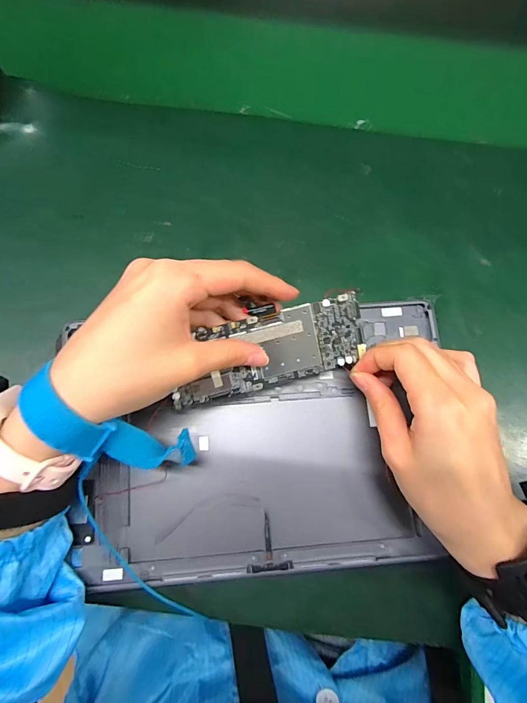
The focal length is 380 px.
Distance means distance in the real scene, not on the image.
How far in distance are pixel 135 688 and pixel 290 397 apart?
1.033 feet

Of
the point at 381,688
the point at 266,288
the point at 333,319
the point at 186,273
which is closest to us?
the point at 186,273

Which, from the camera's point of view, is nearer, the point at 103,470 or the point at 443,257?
the point at 103,470

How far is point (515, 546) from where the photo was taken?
193 mm

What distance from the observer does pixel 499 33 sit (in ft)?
1.931

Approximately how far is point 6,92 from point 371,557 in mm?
457

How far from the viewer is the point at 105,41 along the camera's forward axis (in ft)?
1.325

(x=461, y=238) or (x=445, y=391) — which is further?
(x=461, y=238)

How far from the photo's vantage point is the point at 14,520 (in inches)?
7.15

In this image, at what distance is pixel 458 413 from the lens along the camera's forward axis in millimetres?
183

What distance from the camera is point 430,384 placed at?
193 millimetres

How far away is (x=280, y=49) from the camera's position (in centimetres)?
52.0

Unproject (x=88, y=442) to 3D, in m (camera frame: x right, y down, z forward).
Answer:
(-0.087, 0.045, 0.185)

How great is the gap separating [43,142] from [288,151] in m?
0.211

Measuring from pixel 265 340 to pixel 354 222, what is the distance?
15.0 cm

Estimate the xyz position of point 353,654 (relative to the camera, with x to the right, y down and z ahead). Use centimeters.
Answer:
(8.9, 30.1, 37.3)

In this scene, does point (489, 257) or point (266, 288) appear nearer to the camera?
point (266, 288)

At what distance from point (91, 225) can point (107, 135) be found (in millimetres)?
76

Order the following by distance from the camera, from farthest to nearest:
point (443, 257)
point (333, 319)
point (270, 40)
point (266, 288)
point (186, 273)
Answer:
point (270, 40) > point (443, 257) > point (333, 319) > point (266, 288) > point (186, 273)

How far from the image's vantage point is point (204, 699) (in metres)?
0.314

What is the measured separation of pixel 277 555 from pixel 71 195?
0.324 metres

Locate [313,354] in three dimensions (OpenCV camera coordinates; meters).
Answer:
(0.031, 0.002, 0.234)

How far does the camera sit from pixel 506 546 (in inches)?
7.52
